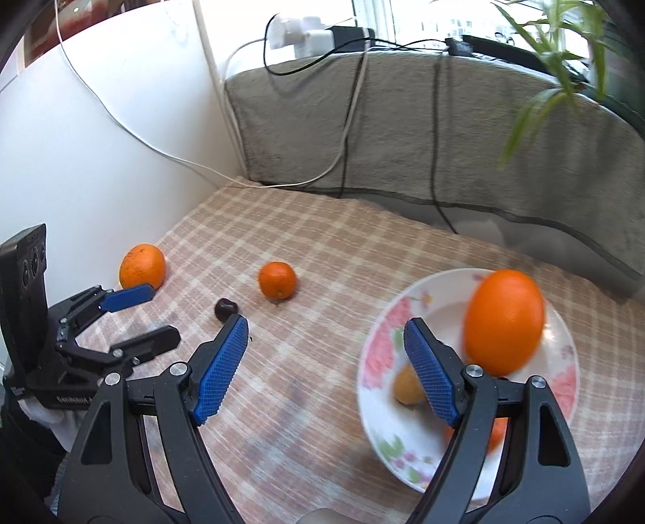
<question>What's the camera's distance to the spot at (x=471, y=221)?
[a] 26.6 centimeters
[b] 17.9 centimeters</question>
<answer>a</answer>
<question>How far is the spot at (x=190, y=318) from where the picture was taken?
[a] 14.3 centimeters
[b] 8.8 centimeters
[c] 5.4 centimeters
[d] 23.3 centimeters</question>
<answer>d</answer>
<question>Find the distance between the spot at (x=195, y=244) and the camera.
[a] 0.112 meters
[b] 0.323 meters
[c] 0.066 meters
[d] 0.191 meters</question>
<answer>b</answer>
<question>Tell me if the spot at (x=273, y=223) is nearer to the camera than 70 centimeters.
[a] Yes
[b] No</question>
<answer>a</answer>
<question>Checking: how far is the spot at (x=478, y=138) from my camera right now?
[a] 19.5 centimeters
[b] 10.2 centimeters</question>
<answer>a</answer>
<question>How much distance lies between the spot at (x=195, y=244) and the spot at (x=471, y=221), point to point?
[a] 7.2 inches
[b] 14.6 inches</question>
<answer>b</answer>
